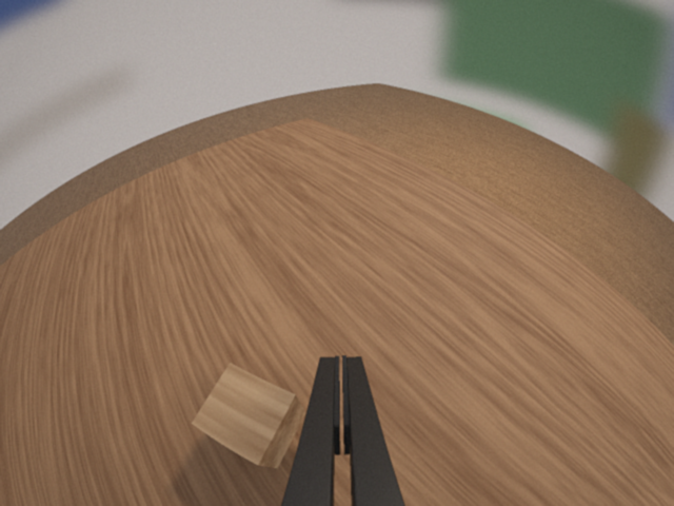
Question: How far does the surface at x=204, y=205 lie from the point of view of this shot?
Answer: Around 9.7 in

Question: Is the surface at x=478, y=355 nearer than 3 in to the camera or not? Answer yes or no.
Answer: No

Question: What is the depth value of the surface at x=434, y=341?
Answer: Around 5.5 in

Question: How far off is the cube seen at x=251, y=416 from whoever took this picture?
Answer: Around 3.4 in

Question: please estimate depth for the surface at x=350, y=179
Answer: Around 10.6 in

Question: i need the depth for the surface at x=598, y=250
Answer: Around 49.9 in

